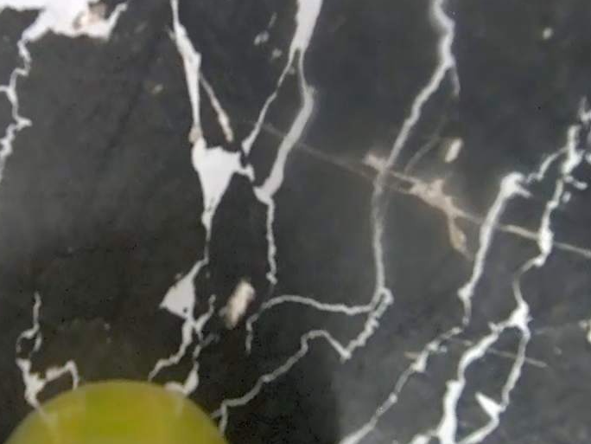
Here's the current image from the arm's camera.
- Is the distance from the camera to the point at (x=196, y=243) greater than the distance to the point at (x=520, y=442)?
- no
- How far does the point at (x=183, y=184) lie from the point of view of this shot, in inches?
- about 3.6 in
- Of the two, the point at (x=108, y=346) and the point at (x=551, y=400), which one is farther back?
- the point at (x=551, y=400)
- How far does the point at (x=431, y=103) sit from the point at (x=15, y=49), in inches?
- about 2.7 in
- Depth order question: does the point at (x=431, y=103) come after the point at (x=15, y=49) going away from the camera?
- yes
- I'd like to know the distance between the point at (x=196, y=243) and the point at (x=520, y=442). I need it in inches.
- about 2.7 in
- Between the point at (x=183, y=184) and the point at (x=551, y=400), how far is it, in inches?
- about 3.0 in
